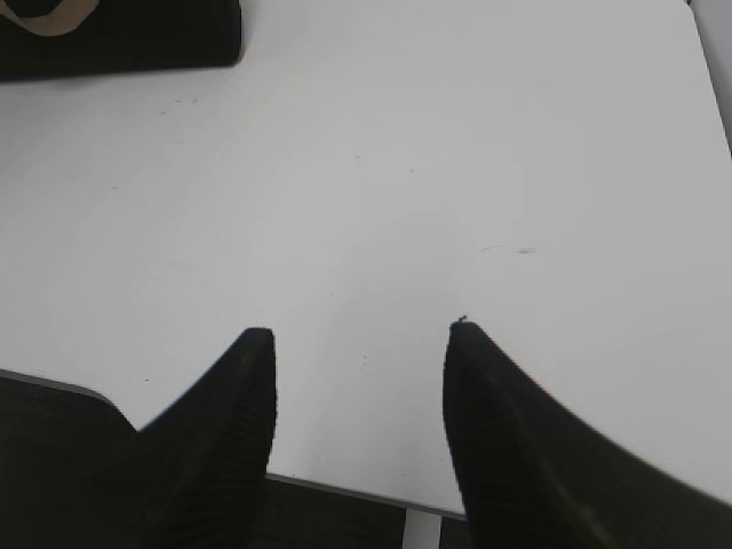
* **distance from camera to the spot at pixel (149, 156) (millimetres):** 411
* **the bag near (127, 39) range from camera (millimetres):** 432
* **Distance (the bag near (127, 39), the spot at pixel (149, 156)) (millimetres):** 98
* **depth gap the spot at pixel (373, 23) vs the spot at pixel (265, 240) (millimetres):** 134
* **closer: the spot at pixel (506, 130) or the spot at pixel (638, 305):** spot at pixel (638, 305)
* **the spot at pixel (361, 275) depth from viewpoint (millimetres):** 377
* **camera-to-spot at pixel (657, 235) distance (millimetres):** 420
